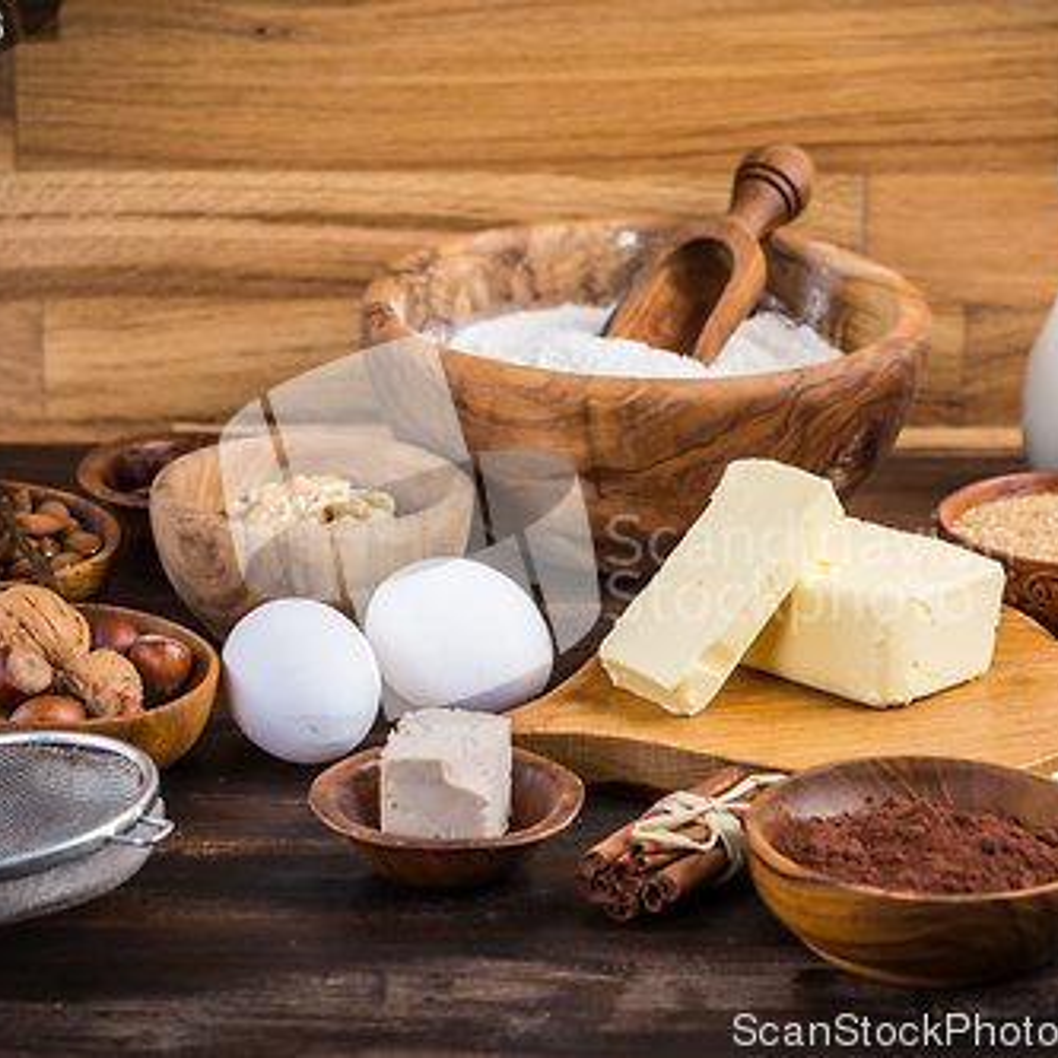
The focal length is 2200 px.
Query: Could you estimate how far the rustic wooden bowl at (637, 417) is from the camera (metres)?
Result: 0.768 meters
Query: How wide does the hand have to open to take the block of butter at (884, 617) (metres)?
Result: 0.060 meters
Query: How wide must the gripper open to fit around the wooden scoop at (716, 262) (metres)?
Result: 0.043 meters
Query: Give the true size of the rustic wooden bowl at (637, 417) along its longest axis. Answer in metres.
Result: 0.196 meters
